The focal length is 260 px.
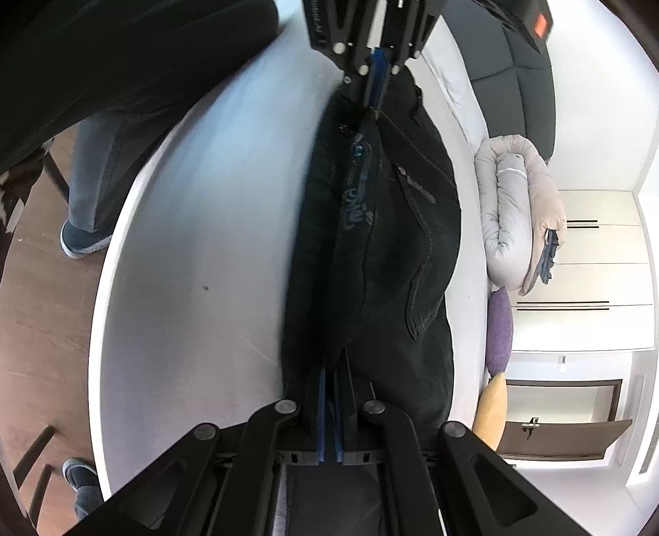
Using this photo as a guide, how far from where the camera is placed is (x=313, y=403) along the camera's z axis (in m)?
0.081

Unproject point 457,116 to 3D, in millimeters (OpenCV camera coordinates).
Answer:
(492, -596, 822)

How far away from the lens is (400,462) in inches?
1.95

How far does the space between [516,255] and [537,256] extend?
170 millimetres

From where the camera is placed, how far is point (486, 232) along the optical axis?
98.0 centimetres

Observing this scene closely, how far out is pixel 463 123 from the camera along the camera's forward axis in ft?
2.968

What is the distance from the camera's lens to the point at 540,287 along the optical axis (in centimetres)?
229.2

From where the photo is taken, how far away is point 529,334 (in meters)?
2.348

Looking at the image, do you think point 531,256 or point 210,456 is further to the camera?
point 531,256

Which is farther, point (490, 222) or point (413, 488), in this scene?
point (490, 222)

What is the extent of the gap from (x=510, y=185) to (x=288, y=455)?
4.204 ft

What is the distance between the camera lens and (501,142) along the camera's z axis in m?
0.996

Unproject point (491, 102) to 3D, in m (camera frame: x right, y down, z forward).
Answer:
(1.009, -1.055, 1.188)

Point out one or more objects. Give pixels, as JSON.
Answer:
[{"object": "jeans", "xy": [390, 246]}]

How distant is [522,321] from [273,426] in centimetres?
329.3

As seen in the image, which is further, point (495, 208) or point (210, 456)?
point (495, 208)

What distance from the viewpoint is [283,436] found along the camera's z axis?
68mm
